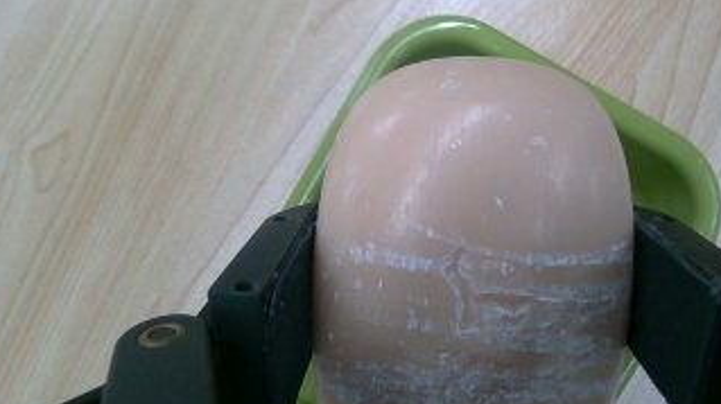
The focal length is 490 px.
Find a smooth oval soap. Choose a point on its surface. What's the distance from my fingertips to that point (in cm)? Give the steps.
Where the fingertips would meet: pixel (459, 241), depth ≈ 11.2 cm
Smooth oval soap: pixel (473, 260), depth ≈ 6.8 cm
Ahead = object depth - fingertip depth = 6.8 - 11.2 = -4.4 cm
Right of the fingertips ≈ -0.2 cm
Down from the fingertips ≈ 0.2 cm
Distance = √(ahead² + right² + down²) = √((-4.4)² + (-0.2)² + 0.2²) = 4.4 cm
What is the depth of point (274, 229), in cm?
8.7
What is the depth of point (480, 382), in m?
0.071
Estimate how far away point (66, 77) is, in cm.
15.8
